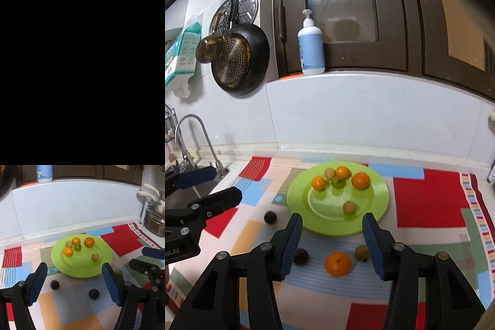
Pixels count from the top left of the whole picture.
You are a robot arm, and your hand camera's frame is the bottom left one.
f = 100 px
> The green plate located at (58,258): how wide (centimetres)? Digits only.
21.5
